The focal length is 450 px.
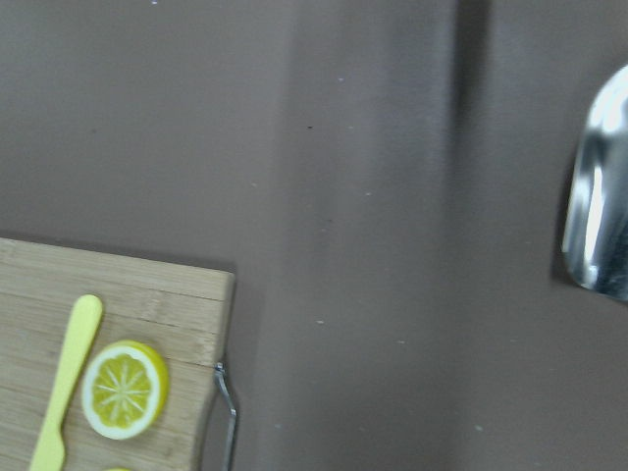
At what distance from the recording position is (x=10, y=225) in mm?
378

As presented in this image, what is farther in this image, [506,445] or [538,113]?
[538,113]

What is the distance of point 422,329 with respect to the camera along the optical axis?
0.996ft

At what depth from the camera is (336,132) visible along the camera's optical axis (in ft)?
1.11

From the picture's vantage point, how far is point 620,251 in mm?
274

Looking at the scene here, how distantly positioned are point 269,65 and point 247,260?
15.5 cm

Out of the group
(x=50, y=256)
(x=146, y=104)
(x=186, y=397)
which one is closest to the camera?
(x=186, y=397)

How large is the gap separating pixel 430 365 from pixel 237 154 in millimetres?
207

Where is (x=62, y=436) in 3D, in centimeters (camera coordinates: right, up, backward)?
(-18.0, -14.5, -32.2)

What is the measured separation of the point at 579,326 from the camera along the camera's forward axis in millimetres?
286

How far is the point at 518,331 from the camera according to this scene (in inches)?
11.50

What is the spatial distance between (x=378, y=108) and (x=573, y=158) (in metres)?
0.14

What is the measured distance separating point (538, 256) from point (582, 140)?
78 mm

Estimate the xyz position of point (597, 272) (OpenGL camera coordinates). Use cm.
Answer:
(17.4, -2.4, -27.8)

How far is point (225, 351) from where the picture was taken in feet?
1.07

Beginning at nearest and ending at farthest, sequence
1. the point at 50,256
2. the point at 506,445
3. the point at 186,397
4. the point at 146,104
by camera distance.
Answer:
the point at 506,445
the point at 186,397
the point at 50,256
the point at 146,104

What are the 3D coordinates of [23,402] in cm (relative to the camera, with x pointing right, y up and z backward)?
(-21.4, -12.4, -33.1)

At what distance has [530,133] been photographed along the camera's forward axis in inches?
12.22

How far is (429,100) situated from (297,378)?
21.9cm

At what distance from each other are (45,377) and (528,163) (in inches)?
14.79

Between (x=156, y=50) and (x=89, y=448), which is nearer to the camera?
(x=89, y=448)

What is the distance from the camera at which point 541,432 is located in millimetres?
280

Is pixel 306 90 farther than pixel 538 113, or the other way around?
pixel 306 90
